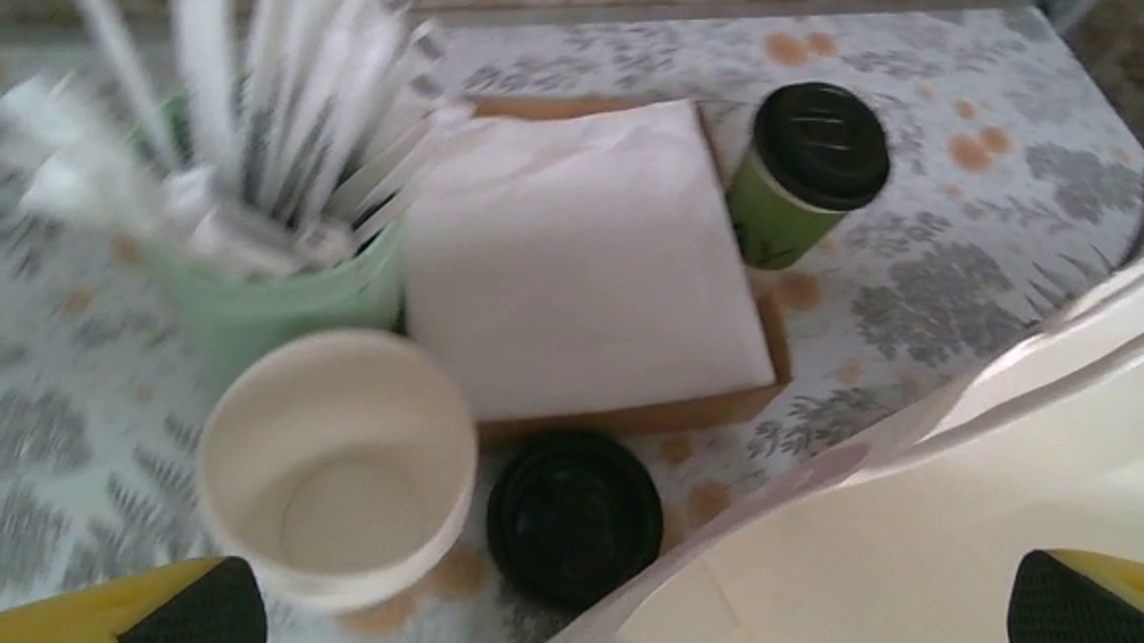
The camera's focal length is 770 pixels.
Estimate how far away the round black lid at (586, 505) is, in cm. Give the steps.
Real span ≈ 8.9 cm
Endpoints: (502, 569), (640, 465)
Span in the image = √((640 - 502)² + (569 - 465)²) = 173 px
Depth = focal length × real span / span in the image = 770 × 8.9 / 173 = 39.6 cm
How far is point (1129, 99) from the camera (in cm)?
80.7
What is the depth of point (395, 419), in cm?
31.7
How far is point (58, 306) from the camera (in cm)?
40.6
